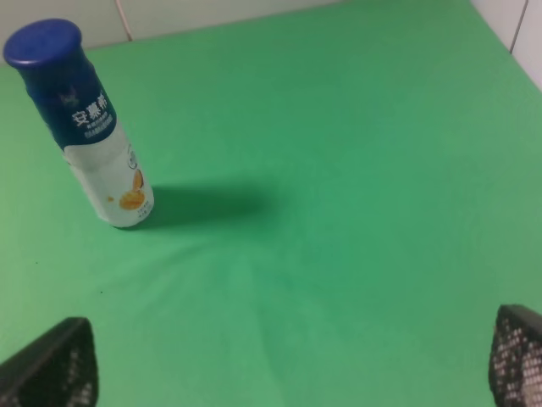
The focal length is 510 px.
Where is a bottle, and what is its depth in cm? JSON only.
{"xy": [69, 95], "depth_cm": 32.9}
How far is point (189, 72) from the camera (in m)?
0.583
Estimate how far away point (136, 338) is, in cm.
37.4
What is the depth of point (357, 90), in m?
0.526
